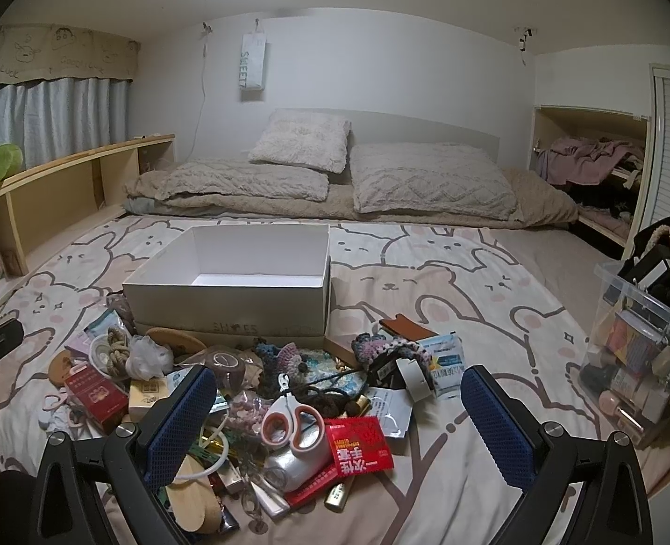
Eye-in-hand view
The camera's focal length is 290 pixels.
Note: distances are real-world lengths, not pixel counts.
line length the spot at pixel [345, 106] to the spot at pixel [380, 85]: 0.198 m
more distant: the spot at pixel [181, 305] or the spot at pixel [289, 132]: the spot at pixel [289, 132]
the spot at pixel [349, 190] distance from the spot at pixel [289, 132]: 0.350 m
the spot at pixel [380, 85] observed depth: 1.153 m
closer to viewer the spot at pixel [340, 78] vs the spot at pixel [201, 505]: the spot at pixel [201, 505]
